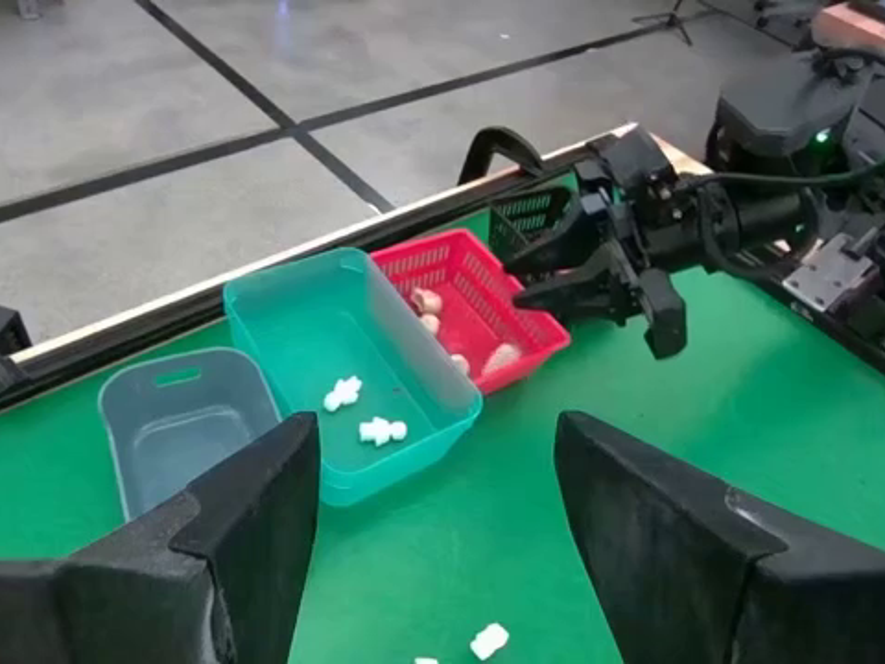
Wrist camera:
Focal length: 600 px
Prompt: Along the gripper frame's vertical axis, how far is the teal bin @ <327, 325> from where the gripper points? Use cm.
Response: You'd move 11.2 centimeters down.

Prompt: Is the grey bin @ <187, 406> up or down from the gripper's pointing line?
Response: Move down.

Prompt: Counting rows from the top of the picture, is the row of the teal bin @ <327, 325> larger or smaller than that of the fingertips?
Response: The row number is smaller for the teal bin @ <327, 325>.

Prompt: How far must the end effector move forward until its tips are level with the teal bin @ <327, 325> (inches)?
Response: 15.6 inches more.

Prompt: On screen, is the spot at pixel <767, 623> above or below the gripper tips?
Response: In the picture, the spot at pixel <767, 623> is below the gripper tips.

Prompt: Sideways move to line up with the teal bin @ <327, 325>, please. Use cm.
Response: Just about 6.1 centimeters left.

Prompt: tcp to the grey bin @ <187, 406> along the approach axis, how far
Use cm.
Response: About 29.4 centimeters.

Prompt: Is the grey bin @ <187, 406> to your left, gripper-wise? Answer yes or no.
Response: Yes

